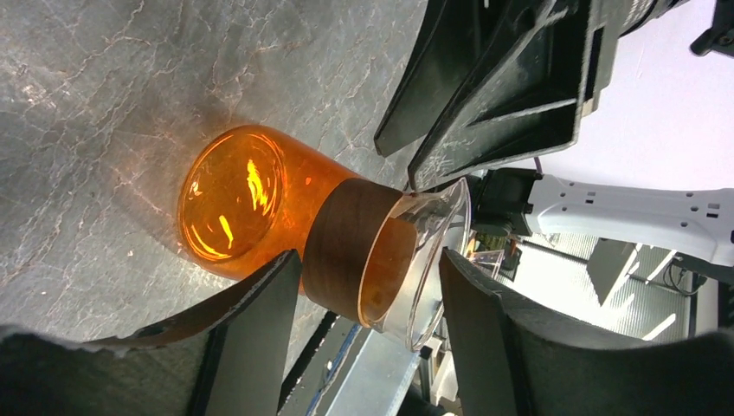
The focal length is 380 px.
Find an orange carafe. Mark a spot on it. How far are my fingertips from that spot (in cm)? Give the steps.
Where the fingertips would meet: at (368, 255), depth ≈ 14.9 cm
Orange carafe: at (260, 182), depth ≈ 18.2 cm
Forward = object depth - fingertip depth = 18.2 - 14.9 = 3.3 cm
Right of the fingertips ≈ -5.3 cm
Down from the fingertips ≈ -3.2 cm
Distance = √(forward² + right² + down²) = √(3.3² + (-5.3)² + (-3.2)²) = 7.0 cm
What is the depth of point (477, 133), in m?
0.171
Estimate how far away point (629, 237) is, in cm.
40.2
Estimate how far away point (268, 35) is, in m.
0.206
